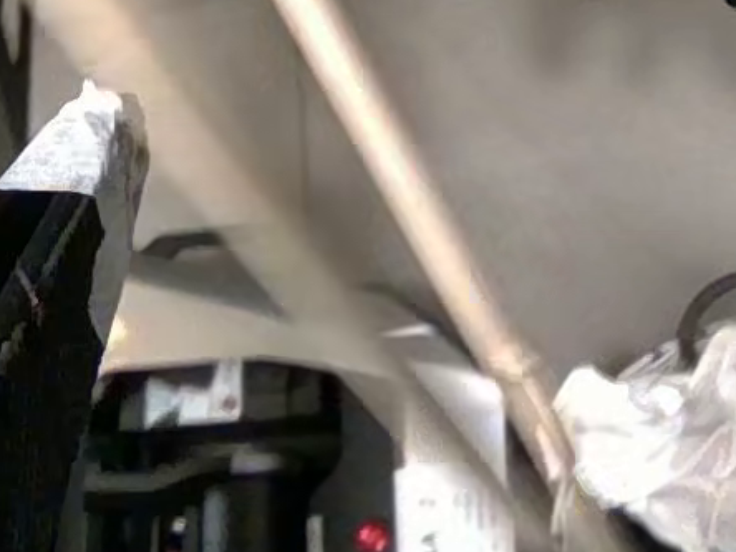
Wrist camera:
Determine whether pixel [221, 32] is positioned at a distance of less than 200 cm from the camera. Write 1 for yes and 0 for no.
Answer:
1
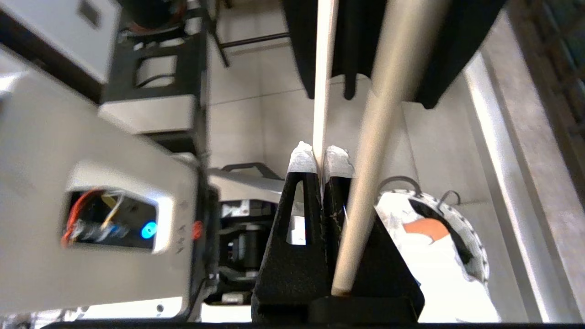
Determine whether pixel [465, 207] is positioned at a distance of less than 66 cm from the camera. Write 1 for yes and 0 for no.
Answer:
0
